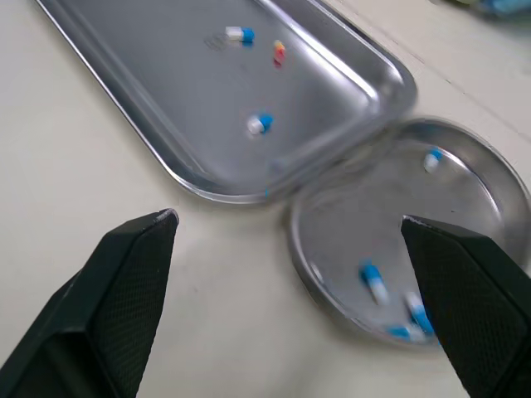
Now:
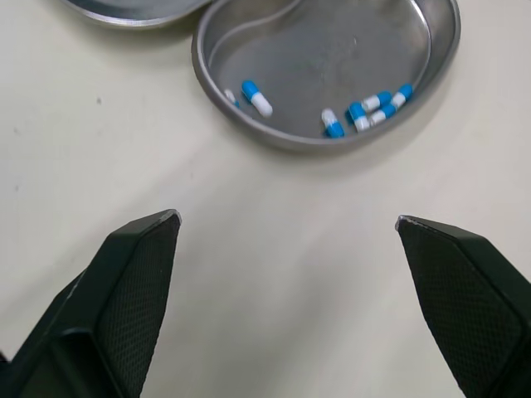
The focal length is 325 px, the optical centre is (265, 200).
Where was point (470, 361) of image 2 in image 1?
on the gripper
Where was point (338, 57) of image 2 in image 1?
hidden
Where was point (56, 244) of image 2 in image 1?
out of view
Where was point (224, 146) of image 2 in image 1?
[300, 316]
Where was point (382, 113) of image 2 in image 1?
hidden
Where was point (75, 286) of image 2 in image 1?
on the gripper
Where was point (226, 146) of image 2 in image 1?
[303, 316]
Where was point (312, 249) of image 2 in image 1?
out of view
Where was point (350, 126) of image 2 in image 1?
hidden
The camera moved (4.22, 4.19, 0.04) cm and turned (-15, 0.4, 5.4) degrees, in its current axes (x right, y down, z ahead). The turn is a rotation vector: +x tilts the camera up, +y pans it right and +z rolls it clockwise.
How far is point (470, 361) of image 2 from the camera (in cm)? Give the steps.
In image 1: it moves with the camera, so can't triangulate
Estimated depth ≈ 6.7 cm
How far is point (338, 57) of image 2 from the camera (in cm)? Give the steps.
In image 1: hidden, so can't triangulate
Estimated depth ≈ 20.3 cm
